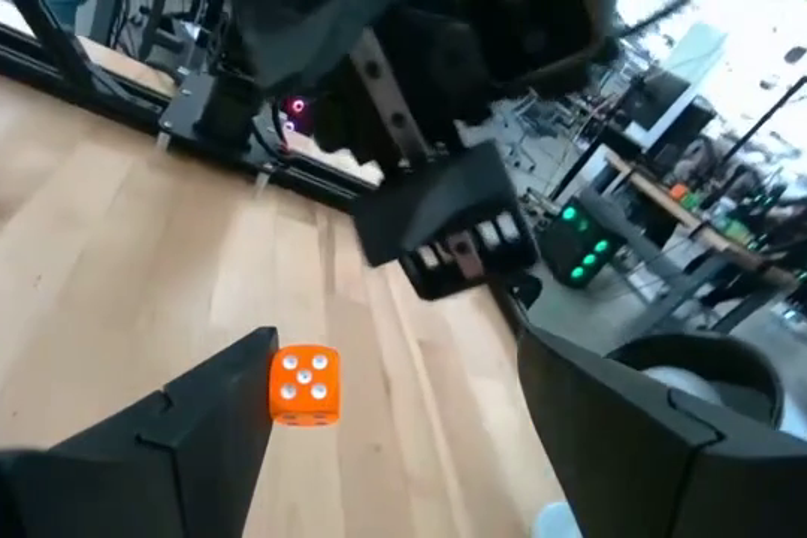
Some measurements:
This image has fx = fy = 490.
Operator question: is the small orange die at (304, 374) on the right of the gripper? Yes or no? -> no
